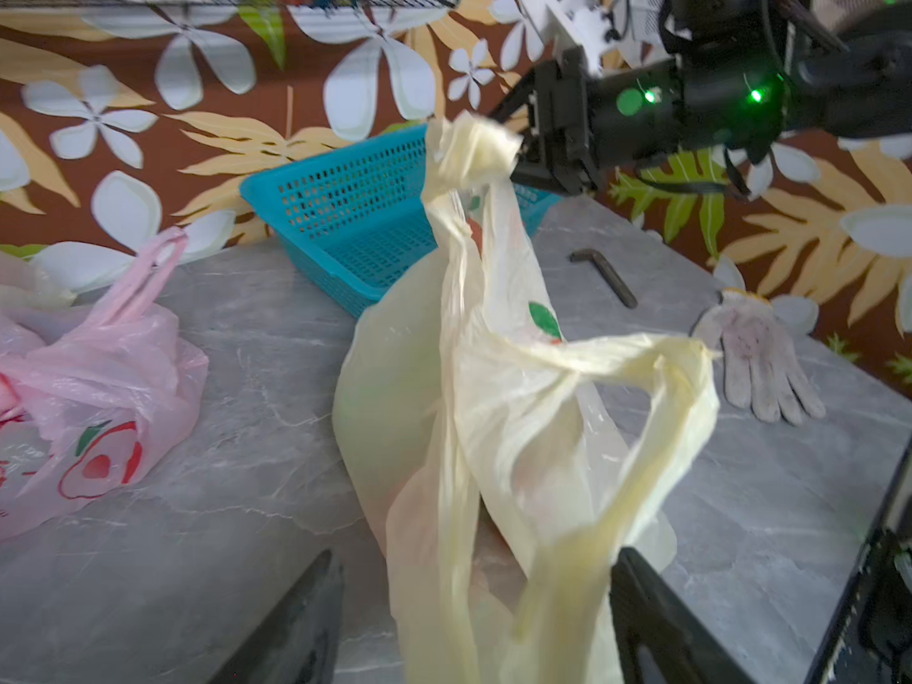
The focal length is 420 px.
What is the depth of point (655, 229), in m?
0.789
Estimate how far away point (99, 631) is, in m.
0.284
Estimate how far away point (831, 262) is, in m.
0.596
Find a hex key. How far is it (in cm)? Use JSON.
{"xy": [606, 274], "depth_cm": 62.4}
